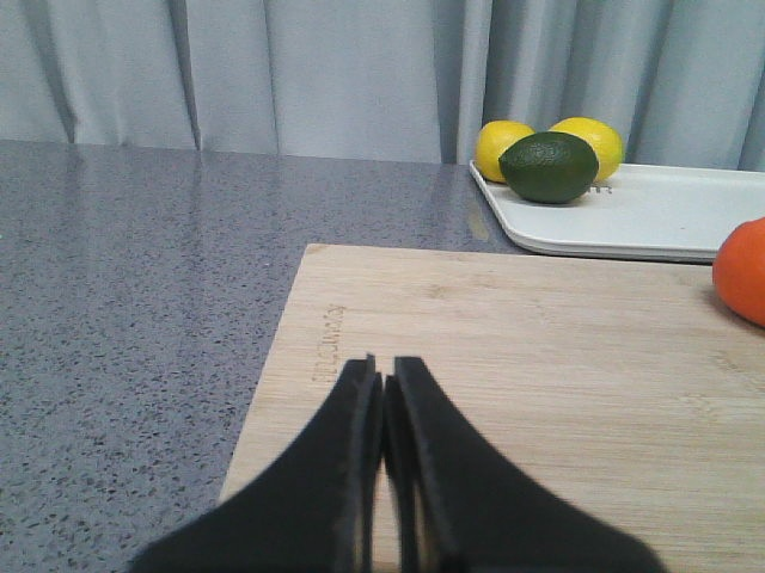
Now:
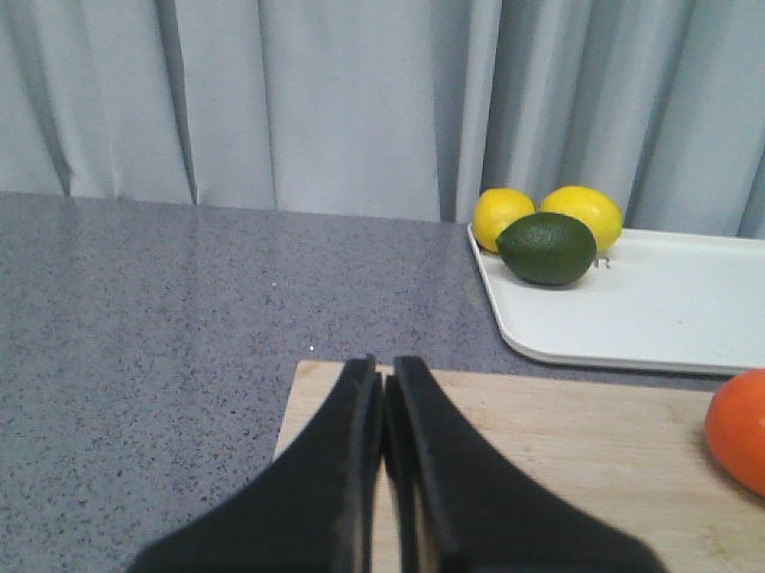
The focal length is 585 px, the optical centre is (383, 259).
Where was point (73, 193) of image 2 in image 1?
[78, 141]
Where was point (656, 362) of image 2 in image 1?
[662, 248]
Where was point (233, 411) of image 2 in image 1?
[244, 286]
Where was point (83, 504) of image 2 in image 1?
[97, 346]
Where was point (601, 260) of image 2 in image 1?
[603, 188]
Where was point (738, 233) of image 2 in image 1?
[738, 167]
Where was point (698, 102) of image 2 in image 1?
[692, 36]
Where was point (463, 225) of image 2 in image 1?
[465, 164]
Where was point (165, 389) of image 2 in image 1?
[176, 272]
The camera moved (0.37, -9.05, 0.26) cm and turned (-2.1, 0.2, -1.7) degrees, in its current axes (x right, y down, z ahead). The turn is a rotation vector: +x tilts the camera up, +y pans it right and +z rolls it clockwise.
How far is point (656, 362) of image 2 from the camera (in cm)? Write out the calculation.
In image 1: (662, 248)
Lens distortion: small
With the camera's turn undone = (662, 248) rotated by (2.1, -0.2, 1.7) degrees = (660, 235)
Disparity in y = 235 − 362 = -127 px
Pixels from centre = 235 − 259 = -24 px
Depth = (focal length × move down − pixels from centre × move ahead) / disparity = (585 × (-9.05) − (-24) × 0.26) / (-127) = (-5294.25 − (-6.24)) / (-127) = -5288.01 / (-127) = 41.6 cm
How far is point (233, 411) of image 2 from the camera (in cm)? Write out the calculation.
In image 1: (244, 286)
Lens distortion: small
With the camera's turn undone = (244, 286) rotated by (2.1, -0.2, 1.7) degrees = (242, 260)
Disparity in y = 260 − 411 = -151 px
Pixels from centre = 260 − 259 = 1 px
Depth = (focal length × move down − pixels from centre × move ahead) / disparity = (585 × (-9.05) − 1 × 0.26) / (-151) = (-5294.25 − 0.26) / (-151) = -5294.51 / (-151) = 35.1 cm
